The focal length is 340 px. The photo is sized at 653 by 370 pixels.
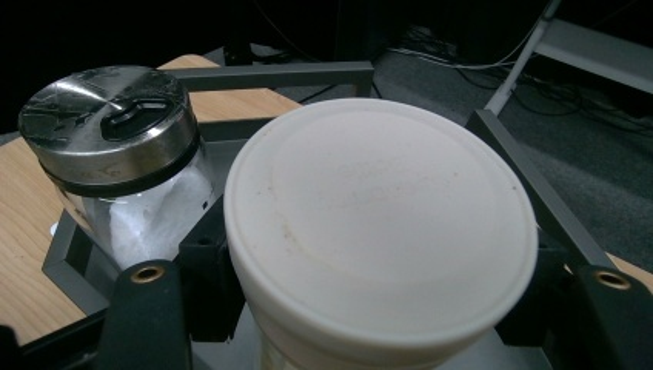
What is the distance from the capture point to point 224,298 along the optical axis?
0.074 m

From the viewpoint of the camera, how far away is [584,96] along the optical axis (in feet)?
6.790

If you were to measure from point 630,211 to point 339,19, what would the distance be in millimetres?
1613

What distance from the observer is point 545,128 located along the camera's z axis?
1.837 metres

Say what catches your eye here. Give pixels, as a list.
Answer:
- white-lidded jar (381, 232)

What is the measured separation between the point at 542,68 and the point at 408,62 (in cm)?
82.9

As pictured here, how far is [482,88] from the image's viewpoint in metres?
2.153

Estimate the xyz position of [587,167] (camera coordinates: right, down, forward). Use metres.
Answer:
(1.298, -0.087, 1.648)

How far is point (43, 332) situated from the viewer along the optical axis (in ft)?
0.848

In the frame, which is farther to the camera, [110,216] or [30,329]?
[30,329]

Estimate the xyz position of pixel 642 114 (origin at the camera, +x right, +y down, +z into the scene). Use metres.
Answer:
(1.838, -0.405, 1.930)

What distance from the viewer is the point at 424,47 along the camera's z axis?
2.354m

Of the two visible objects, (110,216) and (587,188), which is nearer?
(110,216)

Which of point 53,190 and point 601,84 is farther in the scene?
point 601,84

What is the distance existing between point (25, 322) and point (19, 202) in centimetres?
13.7

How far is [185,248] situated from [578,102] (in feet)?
8.358

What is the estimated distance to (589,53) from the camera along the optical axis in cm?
161.1

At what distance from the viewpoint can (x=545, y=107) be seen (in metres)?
1.967
